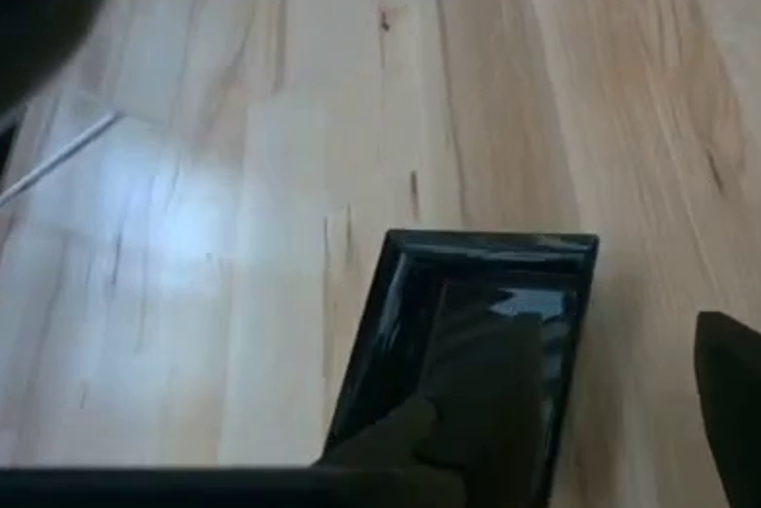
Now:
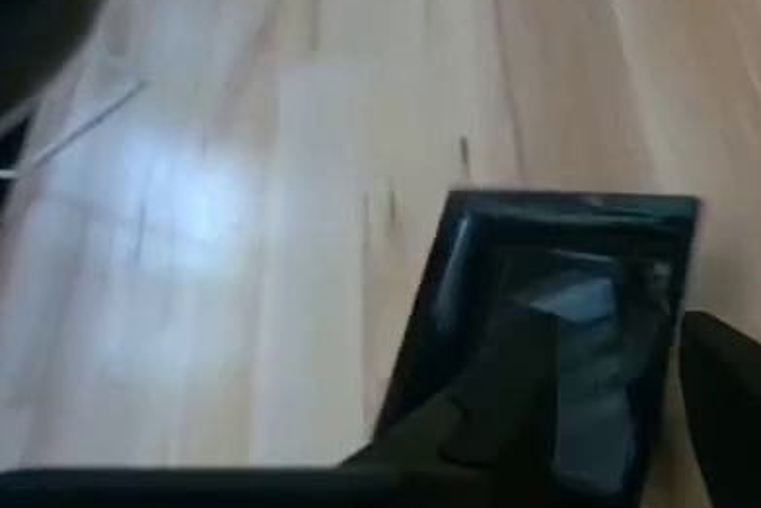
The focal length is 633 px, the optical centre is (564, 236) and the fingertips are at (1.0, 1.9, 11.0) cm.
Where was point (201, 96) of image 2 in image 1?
[175, 128]
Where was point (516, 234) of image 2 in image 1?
[446, 267]
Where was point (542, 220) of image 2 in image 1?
[467, 256]
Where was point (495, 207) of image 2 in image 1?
[427, 244]
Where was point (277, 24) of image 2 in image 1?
[245, 62]
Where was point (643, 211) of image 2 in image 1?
[552, 247]
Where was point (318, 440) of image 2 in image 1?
[283, 448]
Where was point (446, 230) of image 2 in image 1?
[385, 265]
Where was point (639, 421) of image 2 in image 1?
[552, 430]
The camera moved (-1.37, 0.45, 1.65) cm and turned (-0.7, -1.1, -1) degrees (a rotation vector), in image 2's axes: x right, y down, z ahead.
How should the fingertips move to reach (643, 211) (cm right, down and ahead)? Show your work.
Match in image 1: (552, 247)
Lens distortion: small
Without the rotation = (552, 247) rotated by (0.7, 1.1, 1) degrees = (564, 239)
Parallax in x = 564 − 643 = -79 px
Pixels from centre = 564 − 564 = 0 px
Depth = (focal length × move right − pixels from centre × move ahead) ÷ parallax = (633 × (-1.37) − 0 × 1.65) ÷ (-79) = (-867.21 − 0) ÷ (-79) = -867.21 ÷ (-79) = 11.0 cm
Right of the camera = (x − centre x) × depth ÷ focal length = (643 − 564) × 11.0 ÷ 633 = 1.4 cm
Down from the camera = (y − centre y) × depth ÷ focal length = (211 − 236) × 11.0 ÷ 633 = -0.4 cm
From the fingertips = (right, down, depth) − fingertips = (1.4, -0.4, 11.0) − (1.0, 1.9, 11.0) = (0.4, -2.3, 0.0) cm
Between the fingers? no
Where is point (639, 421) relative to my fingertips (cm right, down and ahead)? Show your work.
Match in image 1: (552, 430)
Lens distortion: small
Without the rotation = (552, 430) rotated by (0.7, 1.1, 1) degrees = (561, 421)
Parallax in x = 561 − 639 = -78 px
Pixels from centre = 561 − 564 = -3 px
Depth = (focal length × move right − pixels from centre × move ahead) ÷ parallax = (633 × (-1.37) − (-3) × 1.65) ÷ (-78) = (-867.21 − (-4.95)) ÷ (-78) = -862.26 ÷ (-78) = 11.1 cm
Right of the camera = (x − centre x) × depth ÷ focal length = (639 − 564) × 11.1 ÷ 633 = 1.3 cm
Down from the camera = (y − centre y) × depth ÷ focal length = (421 − 236) × 11.1 ÷ 633 = 3.2 cm
From the fingertips = (right, down, depth) − fingertips = (1.3, 3.2, 11.1) − (1.0, 1.9, 11.0) = (0.3, 1.3, 0.1) cm
Between the fingers? maybe
